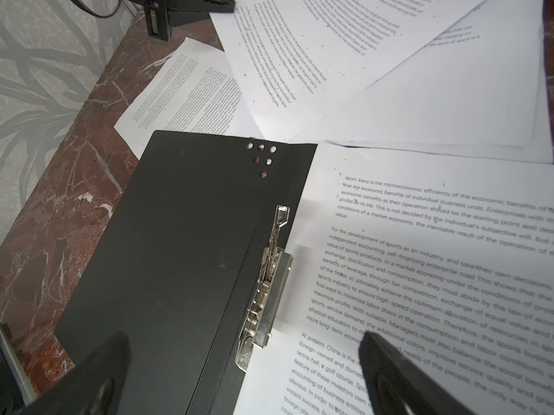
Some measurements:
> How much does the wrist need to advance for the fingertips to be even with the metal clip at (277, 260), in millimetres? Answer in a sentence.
The gripper's remaining advance to be level with the metal clip at (277, 260) is 97 mm.
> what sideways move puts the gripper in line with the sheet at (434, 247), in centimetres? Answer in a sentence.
With respect to the gripper tips, the lateral displacement of the sheet at (434, 247) is 13.7 cm right.
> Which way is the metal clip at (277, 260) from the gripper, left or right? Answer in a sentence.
To line up with the metal clip at (277, 260), the gripper must shift right.
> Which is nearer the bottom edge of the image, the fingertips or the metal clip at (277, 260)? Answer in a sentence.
The fingertips are nearer the bottom of the image than the metal clip at (277, 260).
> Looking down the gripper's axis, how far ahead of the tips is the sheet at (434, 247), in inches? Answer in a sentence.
The gripper's remaining advance to be level with the sheet at (434, 247) is 2.9 in.
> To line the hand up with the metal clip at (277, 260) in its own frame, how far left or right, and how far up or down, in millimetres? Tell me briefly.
Go 32 mm right and 38 mm down.
